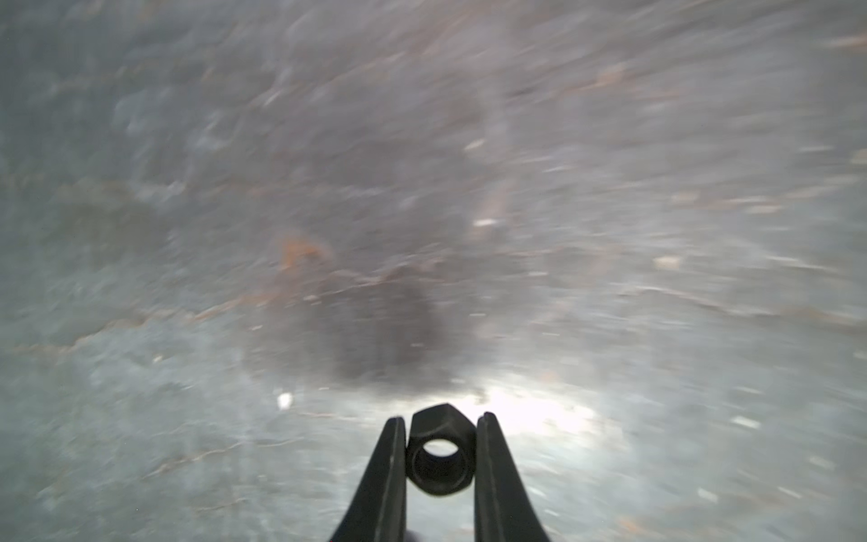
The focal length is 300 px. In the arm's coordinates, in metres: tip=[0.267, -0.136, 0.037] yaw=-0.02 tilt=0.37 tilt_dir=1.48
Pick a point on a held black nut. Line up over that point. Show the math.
Held black nut: pixel (441, 486)
Where the gripper would land: (434, 384)
Gap right in the image ≈ 0.001 m
Gap up in the image ≈ -0.010 m
Image right, in the arm's axes = (cos(yaw), sin(yaw)) = (cos(-0.02), sin(-0.02)) = (1.000, -0.020)
Image up, in the arm's axes = (-sin(yaw), cos(yaw)) = (0.020, 1.000)
Move = gap right · image right + gap up · image up = 0.001 · (1.000, -0.020) + (-0.010) · (0.020, 1.000) = (0.001, -0.010) m
New position = tip + move = (0.267, -0.136) + (0.001, -0.010) = (0.268, -0.146) m
Length of the move = √(0.001² + (-0.010)²) = 0.010 m
Already lined up (within 0.02 m)? 0.010 < 0.02, so yes
